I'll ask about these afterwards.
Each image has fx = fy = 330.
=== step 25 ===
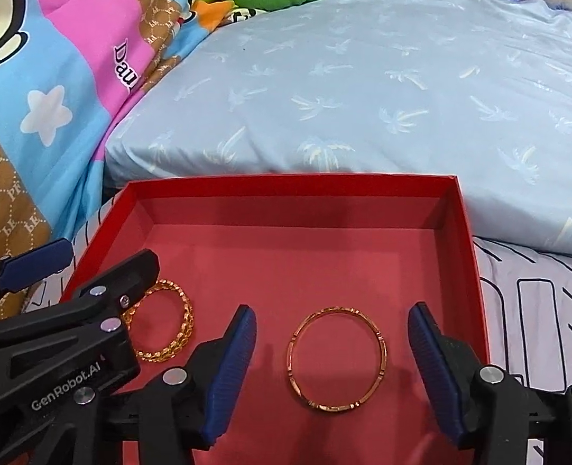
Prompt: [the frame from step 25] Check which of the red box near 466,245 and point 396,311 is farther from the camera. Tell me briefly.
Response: point 396,311

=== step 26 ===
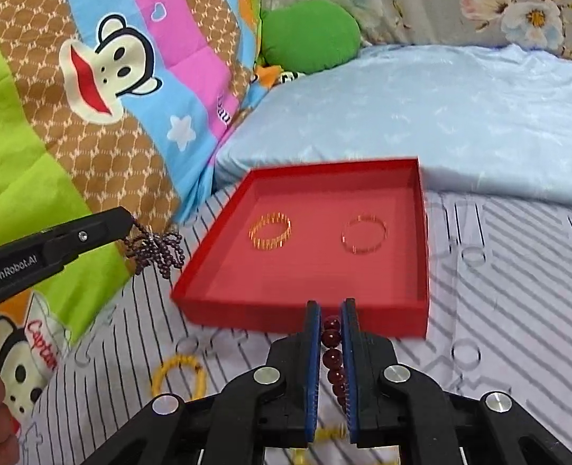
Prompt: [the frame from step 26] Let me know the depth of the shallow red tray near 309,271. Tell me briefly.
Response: Depth: 0.354 metres.

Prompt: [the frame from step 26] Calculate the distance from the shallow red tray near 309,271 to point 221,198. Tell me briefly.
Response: About 0.246 metres, straight-line.

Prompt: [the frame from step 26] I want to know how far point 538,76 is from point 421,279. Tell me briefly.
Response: Approximately 0.795 metres.

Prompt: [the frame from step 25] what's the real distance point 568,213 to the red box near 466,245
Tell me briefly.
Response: About 0.100 metres apart.

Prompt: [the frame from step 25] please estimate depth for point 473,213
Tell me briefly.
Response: Around 0.191 metres.

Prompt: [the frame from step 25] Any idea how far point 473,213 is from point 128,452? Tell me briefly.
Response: Around 0.270 metres.

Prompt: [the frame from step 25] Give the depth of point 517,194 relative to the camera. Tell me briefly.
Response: Roughly 0.179 metres from the viewpoint.

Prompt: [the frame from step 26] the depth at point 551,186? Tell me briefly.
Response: Depth: 0.314 metres.

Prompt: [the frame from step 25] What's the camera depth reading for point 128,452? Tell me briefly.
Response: Maybe 0.151 metres.

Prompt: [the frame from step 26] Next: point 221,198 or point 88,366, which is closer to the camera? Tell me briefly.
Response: It's point 88,366.

